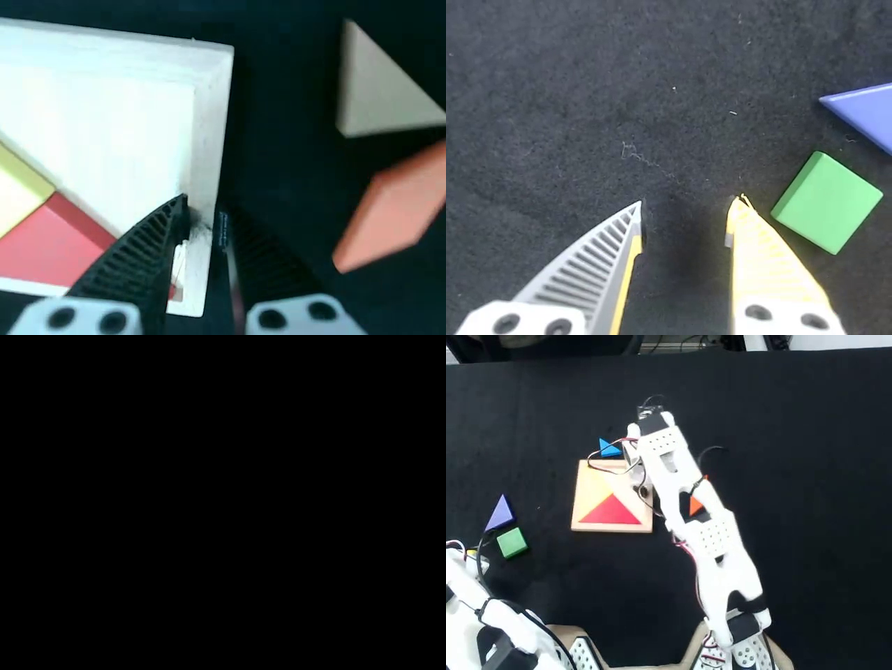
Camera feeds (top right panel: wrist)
> I'd like the distance from the camera to the point at (500, 255). (Unit: mm)
Its depth is about 153 millimetres.
> Measure how far the point at (708, 133) and the purple triangle near (864, 111) are from each other. (Unit: mm)
Around 66 millimetres.
> What distance is the purple triangle near (864, 111) from the camera at in mm?
It's 135 millimetres away.
> From this vantage point, how far off is the green square near (825, 202) in mm?
That's 140 millimetres.
> How far into the scene is the point at (673, 101), counting from the camera in mm?
136 millimetres from the camera.
> Tell me how far into the scene the point at (521, 144) sits, measured from the camera. (Unit: mm)
Depth: 141 millimetres.
> For my depth test, please say which of the point at (727, 160) and the point at (552, 272) is the farther object.
The point at (727, 160), it's more distant.
